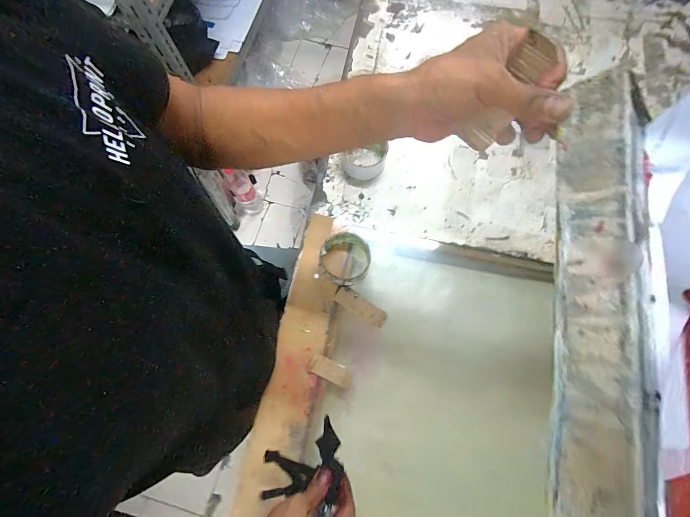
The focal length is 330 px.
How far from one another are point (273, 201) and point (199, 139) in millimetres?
1107

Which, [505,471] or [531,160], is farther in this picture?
[531,160]

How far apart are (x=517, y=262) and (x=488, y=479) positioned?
0.358 meters

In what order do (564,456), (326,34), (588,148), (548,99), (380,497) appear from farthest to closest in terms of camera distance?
(326,34)
(380,497)
(548,99)
(588,148)
(564,456)

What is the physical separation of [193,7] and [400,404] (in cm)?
137.5

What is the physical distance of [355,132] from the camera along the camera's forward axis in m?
0.293

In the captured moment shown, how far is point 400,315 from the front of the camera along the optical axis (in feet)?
1.928

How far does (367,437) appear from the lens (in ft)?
1.743

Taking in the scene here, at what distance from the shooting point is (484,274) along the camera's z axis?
23.57 inches

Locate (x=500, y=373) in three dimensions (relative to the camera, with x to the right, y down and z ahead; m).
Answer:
(0.269, 0.200, 0.568)

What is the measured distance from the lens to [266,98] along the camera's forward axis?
31.0cm

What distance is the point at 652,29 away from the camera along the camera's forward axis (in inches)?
26.35

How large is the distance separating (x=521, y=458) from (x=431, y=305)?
28.1cm

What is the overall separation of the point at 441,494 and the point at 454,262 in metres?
0.377

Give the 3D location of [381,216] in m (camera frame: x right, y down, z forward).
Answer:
(0.066, -0.077, 0.596)

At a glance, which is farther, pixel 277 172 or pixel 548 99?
pixel 277 172

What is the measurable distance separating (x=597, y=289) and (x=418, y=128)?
6.88 inches

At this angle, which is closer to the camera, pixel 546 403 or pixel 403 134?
pixel 403 134

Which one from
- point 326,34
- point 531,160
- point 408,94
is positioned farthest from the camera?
point 326,34

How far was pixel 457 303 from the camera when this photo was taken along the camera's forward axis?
1.964ft

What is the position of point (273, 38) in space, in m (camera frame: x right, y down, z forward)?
(-0.346, -1.058, 1.584)

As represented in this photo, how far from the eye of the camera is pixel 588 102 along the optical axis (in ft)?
0.684

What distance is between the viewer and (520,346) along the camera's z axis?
0.574m
